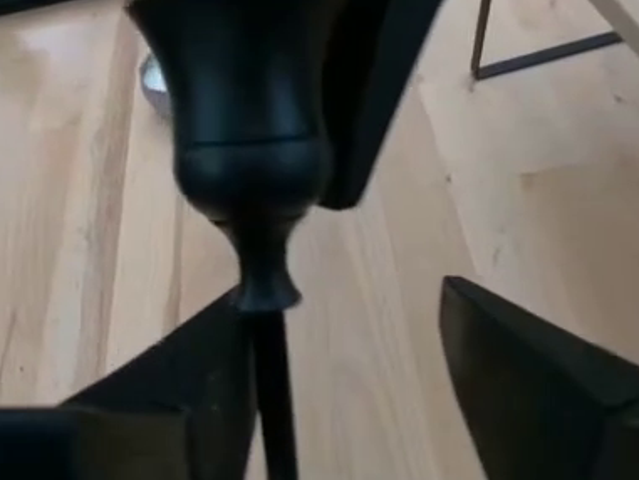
Prompt: How far is the thin stem near (x=267, y=386) from the end of the gripper fingers? Tell me briefly.
Response: About 0.029 metres.

